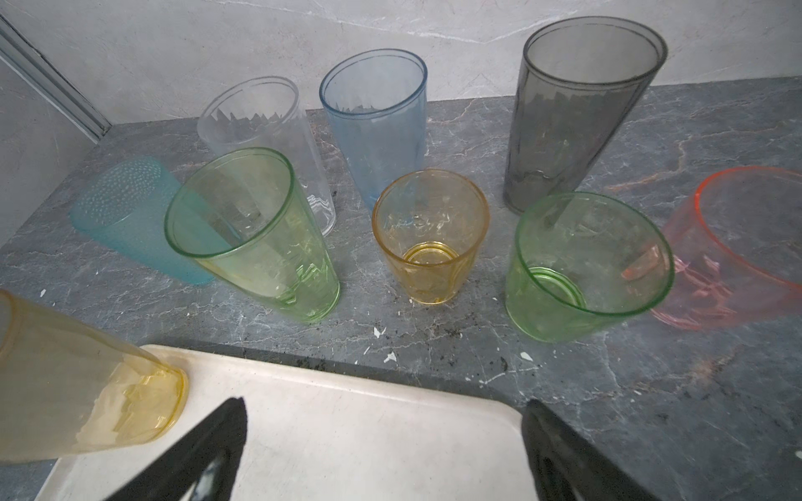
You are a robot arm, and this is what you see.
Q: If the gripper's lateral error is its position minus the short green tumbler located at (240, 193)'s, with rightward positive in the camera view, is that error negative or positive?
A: Positive.
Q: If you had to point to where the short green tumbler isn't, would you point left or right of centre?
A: Right.
